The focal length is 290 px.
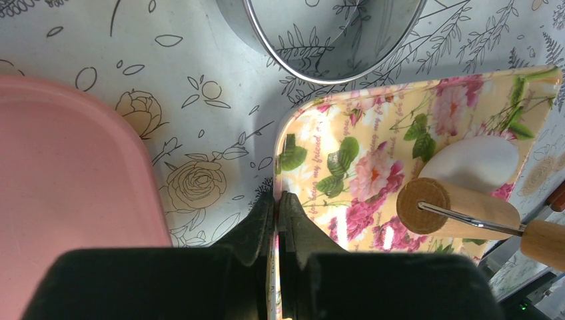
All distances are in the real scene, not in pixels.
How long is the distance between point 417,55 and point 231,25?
101 millimetres

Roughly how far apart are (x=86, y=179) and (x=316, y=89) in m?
0.103

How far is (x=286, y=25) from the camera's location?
0.381 ft

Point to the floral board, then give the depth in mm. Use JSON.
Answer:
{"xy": [373, 167], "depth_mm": 169}

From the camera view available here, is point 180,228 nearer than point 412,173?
Yes

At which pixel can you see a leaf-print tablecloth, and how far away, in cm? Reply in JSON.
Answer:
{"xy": [200, 99], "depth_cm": 11.5}

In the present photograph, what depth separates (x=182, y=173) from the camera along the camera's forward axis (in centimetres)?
12.5

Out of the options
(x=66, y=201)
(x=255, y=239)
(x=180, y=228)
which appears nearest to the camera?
(x=255, y=239)

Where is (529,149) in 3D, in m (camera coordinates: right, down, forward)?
(0.193, -0.011, 0.223)

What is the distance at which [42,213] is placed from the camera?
107 millimetres

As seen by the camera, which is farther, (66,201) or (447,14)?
(447,14)

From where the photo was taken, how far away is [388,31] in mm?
109

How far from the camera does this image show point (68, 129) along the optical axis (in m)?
0.098

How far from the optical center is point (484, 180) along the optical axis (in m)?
0.170

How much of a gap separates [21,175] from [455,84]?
0.683ft

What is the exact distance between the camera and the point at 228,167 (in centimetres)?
13.4

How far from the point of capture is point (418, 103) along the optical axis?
16.2 centimetres

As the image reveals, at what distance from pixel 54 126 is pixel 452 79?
0.603 ft

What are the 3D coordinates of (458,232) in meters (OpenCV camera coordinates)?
(0.093, 0.037, 0.152)
